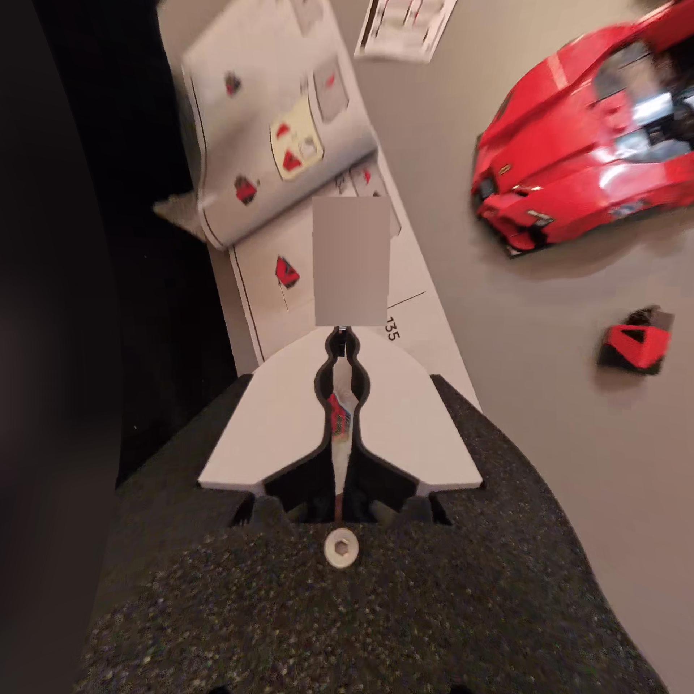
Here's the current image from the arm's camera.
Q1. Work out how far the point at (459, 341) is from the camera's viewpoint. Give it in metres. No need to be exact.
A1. I'd estimate 0.15 m.

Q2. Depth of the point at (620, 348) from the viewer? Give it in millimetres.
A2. 110 mm, roughly.

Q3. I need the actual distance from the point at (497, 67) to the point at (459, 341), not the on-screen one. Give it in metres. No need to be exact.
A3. 0.14 m

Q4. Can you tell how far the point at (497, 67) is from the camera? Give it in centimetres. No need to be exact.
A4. The depth is 14 cm.

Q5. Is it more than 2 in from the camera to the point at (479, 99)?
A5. yes

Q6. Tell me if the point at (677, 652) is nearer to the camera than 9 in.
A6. yes

